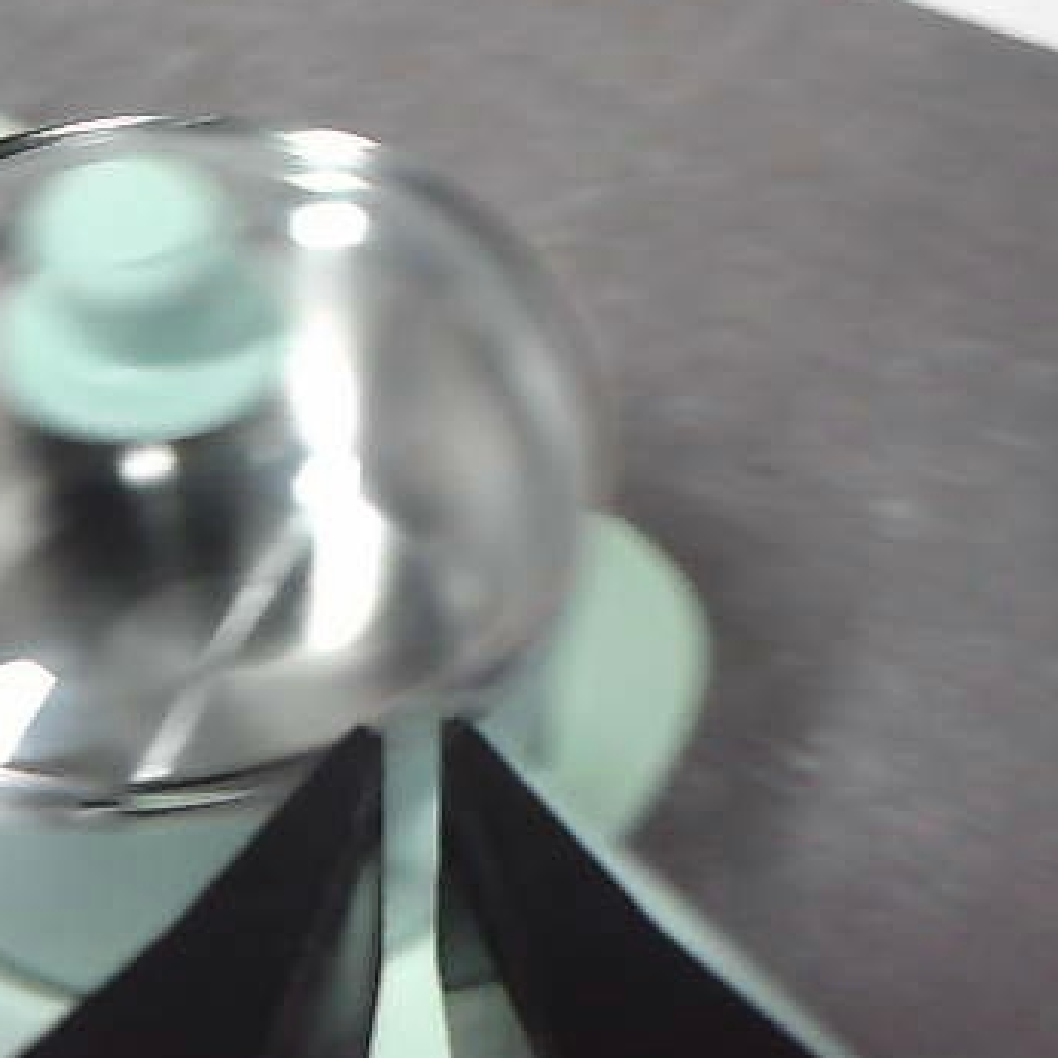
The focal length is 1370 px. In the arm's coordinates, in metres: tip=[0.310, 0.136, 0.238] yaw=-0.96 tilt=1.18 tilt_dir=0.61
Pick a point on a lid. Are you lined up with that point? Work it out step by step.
Lid: pixel (147, 452)
Spot straight below the gripper: below the image
Offset right in the image ≈ -0.042 m
Offset up in the image ≈ 0.089 m
Image right, in the arm's axes = (cos(yaw), sin(yaw)) = (cos(-0.96), sin(-0.96)) = (0.574, -0.819)
Image up, in the arm's axes = (-sin(yaw), cos(yaw)) = (0.819, 0.574)
Move = offset right × image right + offset up × image up = -0.042 × (0.574, -0.819) + 0.089 × (0.819, 0.574) = (0.049, 0.085) m
Goal = tip + move = (0.310, 0.136) + (0.049, 0.085) = (0.359, 0.221) m
Distance to move = √(0.049² + 0.085²) = 0.098 m
Lined up (within 0.02 m)? 0.098 ≥ 0.02, so no
